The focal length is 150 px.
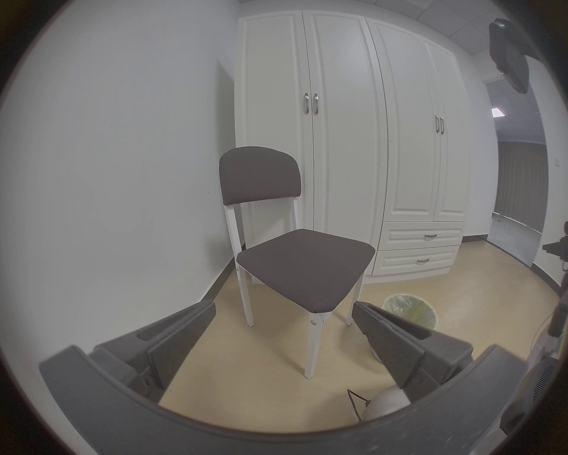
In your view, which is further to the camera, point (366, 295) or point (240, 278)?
point (366, 295)

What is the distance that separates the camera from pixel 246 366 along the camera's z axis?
0.48 meters

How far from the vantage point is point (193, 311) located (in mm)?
73

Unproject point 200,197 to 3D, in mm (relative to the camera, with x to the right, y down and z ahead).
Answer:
(-461, -174, 782)

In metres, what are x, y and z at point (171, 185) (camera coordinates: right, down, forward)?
(-0.489, -0.186, 0.564)

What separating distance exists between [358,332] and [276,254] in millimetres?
574

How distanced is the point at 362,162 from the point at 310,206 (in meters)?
0.36

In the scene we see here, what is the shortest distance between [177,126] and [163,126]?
0.297ft

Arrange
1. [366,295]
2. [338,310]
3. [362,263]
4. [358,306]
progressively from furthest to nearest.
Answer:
[366,295]
[338,310]
[362,263]
[358,306]

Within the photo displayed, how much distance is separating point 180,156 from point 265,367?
0.99 m

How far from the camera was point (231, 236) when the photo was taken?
526 mm

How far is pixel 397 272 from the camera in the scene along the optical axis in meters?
0.88

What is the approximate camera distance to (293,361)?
50.7 centimetres

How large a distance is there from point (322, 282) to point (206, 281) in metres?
0.73

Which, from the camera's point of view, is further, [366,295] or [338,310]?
[366,295]

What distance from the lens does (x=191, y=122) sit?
633 mm

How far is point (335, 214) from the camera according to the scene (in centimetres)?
79.5

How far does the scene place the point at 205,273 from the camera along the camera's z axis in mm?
806

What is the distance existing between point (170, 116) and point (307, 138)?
65.2 cm

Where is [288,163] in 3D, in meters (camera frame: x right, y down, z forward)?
(0.020, -0.290, 0.650)

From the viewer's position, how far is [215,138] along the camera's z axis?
884mm

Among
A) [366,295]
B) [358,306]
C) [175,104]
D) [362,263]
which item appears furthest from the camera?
[366,295]

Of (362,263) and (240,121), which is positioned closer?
(362,263)
